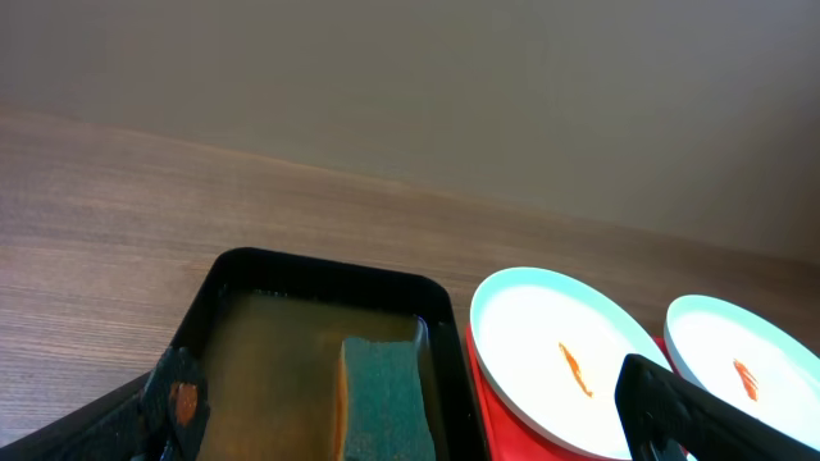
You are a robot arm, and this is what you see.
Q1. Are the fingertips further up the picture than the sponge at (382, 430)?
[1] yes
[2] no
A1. 1

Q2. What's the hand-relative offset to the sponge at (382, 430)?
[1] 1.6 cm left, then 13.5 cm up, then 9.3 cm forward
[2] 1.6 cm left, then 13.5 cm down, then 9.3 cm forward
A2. 2

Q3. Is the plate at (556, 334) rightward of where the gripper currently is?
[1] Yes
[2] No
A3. 1

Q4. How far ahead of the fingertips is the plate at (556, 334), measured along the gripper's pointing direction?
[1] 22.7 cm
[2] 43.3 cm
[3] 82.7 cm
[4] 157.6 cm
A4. 1

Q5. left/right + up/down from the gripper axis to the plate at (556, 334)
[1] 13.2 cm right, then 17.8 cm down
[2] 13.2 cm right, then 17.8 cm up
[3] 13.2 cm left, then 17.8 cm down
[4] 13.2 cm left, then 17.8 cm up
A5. 1

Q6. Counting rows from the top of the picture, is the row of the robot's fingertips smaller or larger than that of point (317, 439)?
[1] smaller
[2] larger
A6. 1

